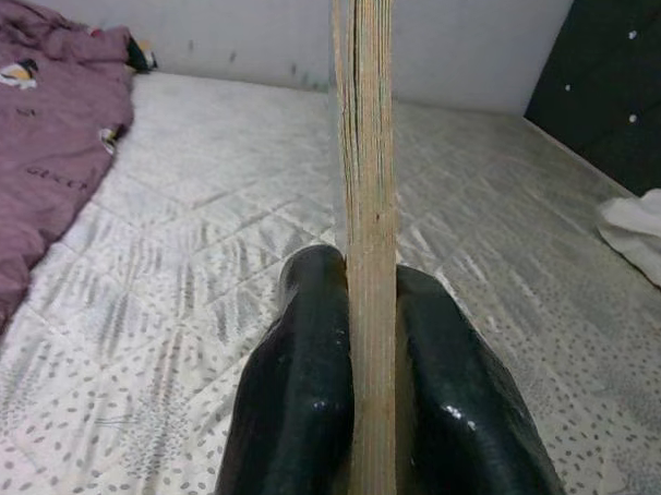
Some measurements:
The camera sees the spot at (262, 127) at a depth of 1091 mm.
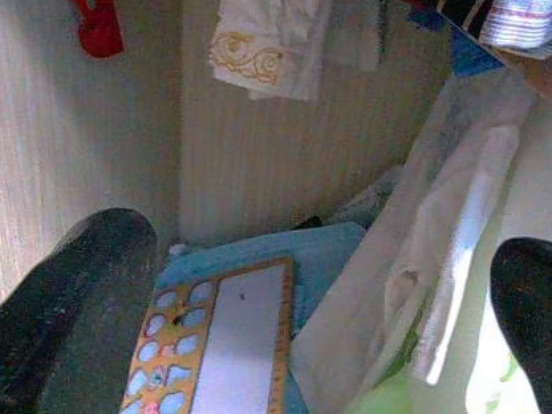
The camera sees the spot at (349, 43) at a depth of 562 mm.
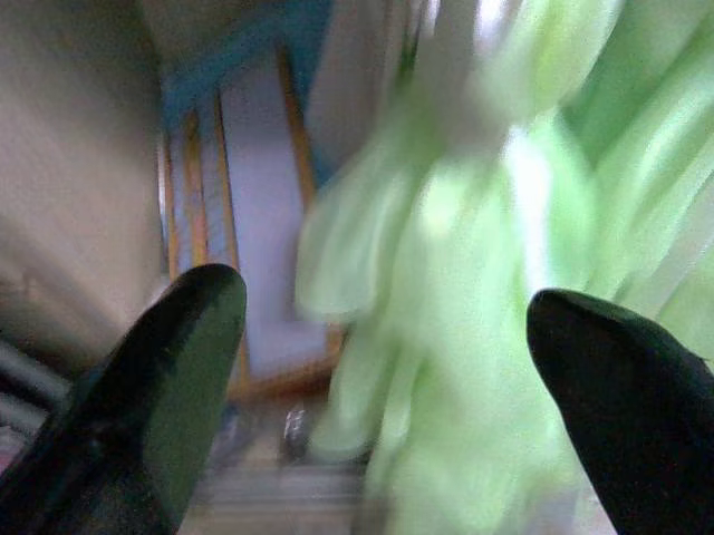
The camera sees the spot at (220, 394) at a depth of 89 mm.
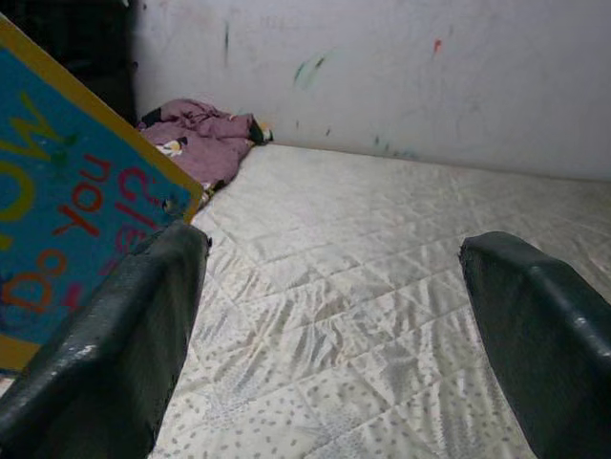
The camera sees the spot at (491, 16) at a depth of 1205 mm.
